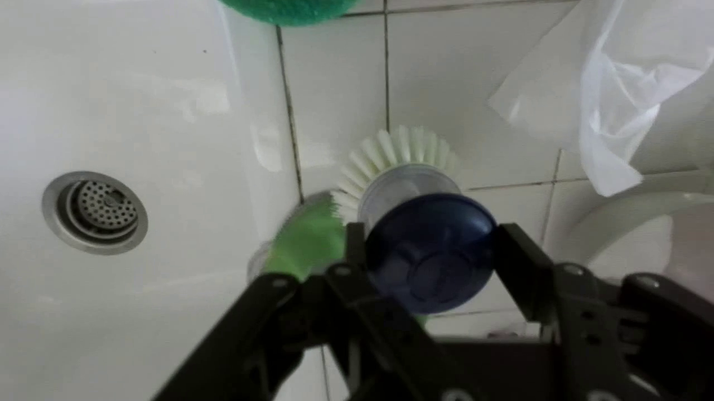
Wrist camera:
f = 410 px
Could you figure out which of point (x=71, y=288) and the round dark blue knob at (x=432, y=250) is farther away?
Farther: point (x=71, y=288)
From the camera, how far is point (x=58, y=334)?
I'd say 53.5 cm.
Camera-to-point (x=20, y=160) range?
About 43.8 cm from the camera.
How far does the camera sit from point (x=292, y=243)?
That's 26.3 cm.
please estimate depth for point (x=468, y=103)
I'd say 24.2 cm.
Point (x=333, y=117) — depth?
It's roughly 23.9 cm from the lens.
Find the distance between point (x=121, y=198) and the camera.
It's roughly 48.0 cm from the lens.
